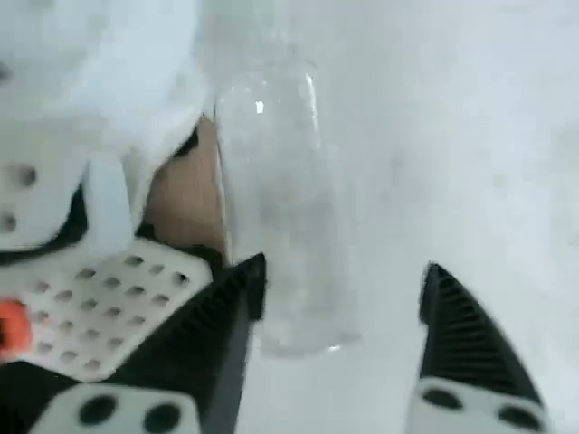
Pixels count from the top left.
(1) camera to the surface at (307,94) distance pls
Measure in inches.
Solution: 6.8 in
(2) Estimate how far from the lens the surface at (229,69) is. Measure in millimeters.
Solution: 173 mm
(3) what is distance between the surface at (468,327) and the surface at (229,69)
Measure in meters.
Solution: 0.136 m
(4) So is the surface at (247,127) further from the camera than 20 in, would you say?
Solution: no
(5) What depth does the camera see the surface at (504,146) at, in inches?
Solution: 6.6 in
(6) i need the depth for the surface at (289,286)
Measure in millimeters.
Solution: 171 mm
